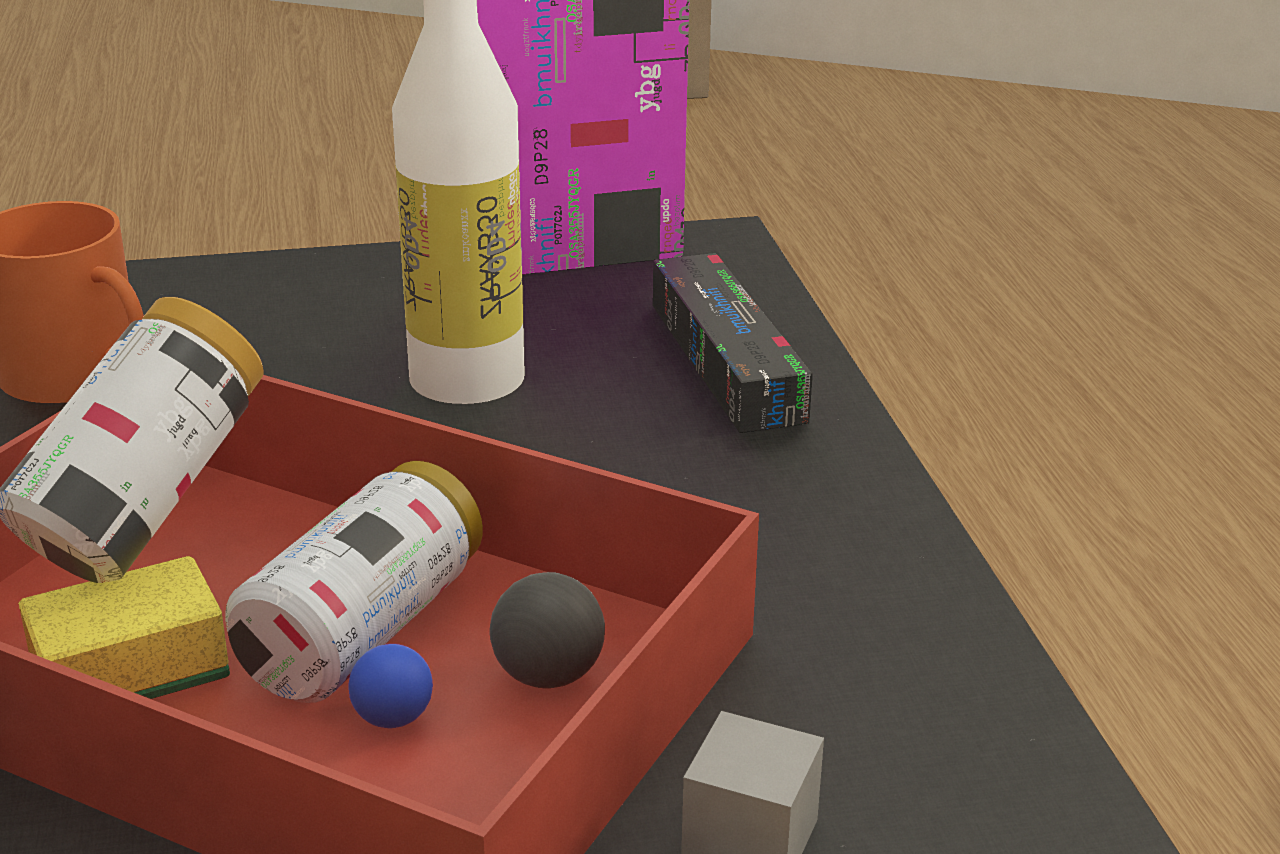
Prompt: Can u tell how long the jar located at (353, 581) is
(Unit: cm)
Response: The true length of the jar located at (353, 581), not its pixel size, is 15 cm.

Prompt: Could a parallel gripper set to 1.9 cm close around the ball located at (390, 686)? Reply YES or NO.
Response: NO.

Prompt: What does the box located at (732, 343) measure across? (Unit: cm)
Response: The span of the box located at (732, 343) from edge to edge is 6 cm.

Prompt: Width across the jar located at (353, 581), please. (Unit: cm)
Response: The breadth of the jar located at (353, 581) is about 7 cm.

